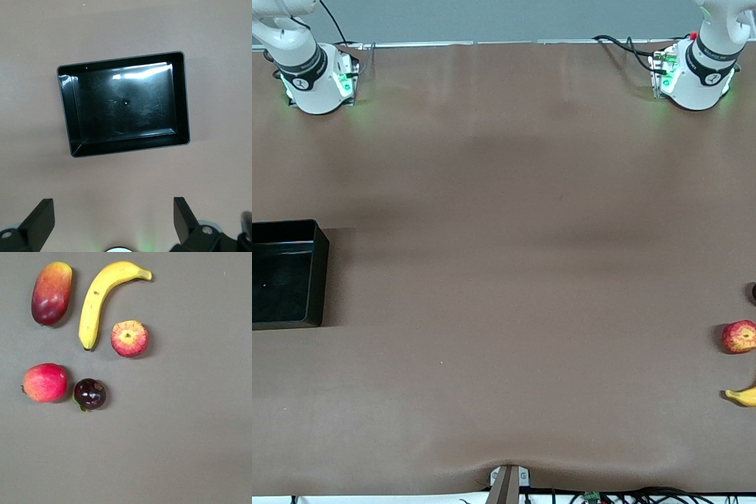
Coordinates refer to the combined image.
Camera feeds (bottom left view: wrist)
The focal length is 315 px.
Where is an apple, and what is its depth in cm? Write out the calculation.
Pixel: (130, 339)
Endpoints: (111, 338), (147, 338)
Apparent size = 147 − 111 = 36 px
Physical size ≈ 6.6 cm
Depth = focal length × physical size / apparent size = 315 × 6.6 / 36 = 57.8 cm
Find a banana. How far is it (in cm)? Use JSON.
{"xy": [98, 299], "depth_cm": 58.7}
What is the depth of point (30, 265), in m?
0.620
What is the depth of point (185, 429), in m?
0.640
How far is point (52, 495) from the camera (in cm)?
66.2
